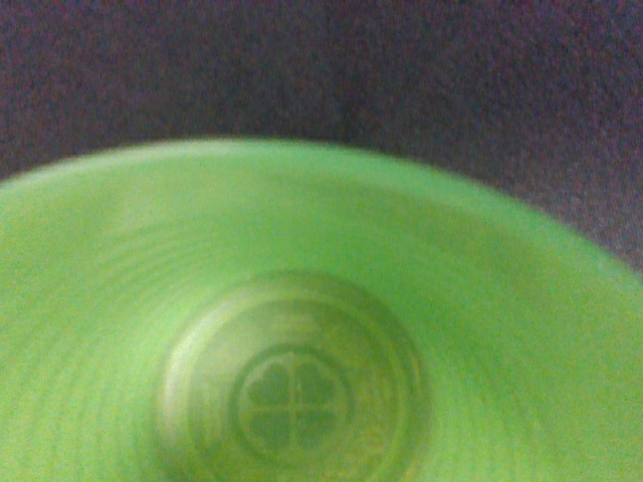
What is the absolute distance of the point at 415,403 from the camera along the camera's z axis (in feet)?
0.391

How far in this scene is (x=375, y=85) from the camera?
122 mm

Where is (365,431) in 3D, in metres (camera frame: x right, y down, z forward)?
(0.008, 0.037, 0.120)

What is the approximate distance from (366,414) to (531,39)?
8.1 centimetres

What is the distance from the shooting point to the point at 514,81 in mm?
122

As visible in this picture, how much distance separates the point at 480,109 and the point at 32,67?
9.0 centimetres

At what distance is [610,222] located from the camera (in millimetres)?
121

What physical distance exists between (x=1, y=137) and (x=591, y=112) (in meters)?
0.117

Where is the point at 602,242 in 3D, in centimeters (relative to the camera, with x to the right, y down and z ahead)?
(5.5, 0.0, 12.1)

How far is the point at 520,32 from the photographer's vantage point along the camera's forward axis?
122 millimetres

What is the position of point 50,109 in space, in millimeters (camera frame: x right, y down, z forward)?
(-54, -26, 123)

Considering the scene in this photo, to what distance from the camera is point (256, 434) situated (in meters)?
0.120

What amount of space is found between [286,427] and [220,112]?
0.209 feet

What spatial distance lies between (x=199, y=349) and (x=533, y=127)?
0.260ft

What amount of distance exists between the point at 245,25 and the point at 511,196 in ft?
0.207

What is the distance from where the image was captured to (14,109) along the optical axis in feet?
0.405

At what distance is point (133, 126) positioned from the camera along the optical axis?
12.3 centimetres

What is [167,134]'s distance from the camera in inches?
4.84
